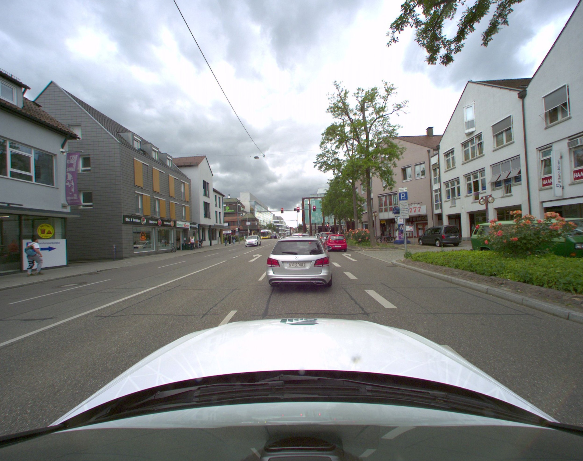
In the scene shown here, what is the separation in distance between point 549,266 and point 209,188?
3695 cm

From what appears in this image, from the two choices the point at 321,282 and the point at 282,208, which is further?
the point at 282,208

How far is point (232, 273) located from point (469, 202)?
25327 mm

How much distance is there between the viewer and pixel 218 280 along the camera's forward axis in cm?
756

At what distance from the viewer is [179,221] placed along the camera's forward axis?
2641 cm

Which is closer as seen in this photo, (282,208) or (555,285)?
(555,285)

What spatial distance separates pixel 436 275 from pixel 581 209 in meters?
18.2

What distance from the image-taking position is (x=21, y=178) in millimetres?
13725

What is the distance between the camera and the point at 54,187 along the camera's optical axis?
13.4 metres

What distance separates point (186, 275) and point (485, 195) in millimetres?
22809

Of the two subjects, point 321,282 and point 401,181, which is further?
point 401,181

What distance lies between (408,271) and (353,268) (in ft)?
6.98

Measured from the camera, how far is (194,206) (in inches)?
1266

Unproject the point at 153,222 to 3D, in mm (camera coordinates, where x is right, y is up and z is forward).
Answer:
(-12916, 760, 21533)

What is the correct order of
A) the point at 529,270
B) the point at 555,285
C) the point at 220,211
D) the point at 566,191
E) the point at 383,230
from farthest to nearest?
the point at 220,211, the point at 383,230, the point at 566,191, the point at 529,270, the point at 555,285

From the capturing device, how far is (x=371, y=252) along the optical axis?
17087 mm

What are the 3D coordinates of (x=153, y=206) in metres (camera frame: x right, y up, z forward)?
(-13.43, 2.33, 22.48)

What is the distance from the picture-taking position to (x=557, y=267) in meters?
5.04

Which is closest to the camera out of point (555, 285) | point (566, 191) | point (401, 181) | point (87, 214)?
point (555, 285)

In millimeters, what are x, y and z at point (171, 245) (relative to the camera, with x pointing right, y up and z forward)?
(-13033, -1639, 25017)

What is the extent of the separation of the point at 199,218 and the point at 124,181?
1387cm

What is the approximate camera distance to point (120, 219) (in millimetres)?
17818

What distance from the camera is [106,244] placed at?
17.8 m
